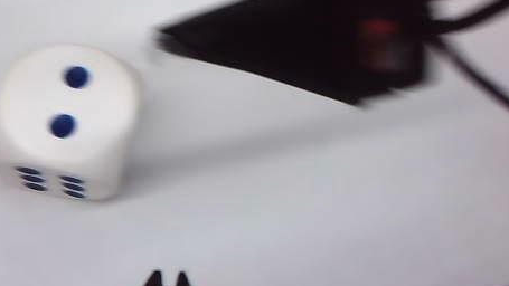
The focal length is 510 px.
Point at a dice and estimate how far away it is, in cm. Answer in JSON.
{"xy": [67, 120], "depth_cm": 29.6}
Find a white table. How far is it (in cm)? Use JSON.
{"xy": [352, 210], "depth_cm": 40.2}
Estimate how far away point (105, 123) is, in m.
0.30
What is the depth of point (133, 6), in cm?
43.8
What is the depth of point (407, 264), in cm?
39.4
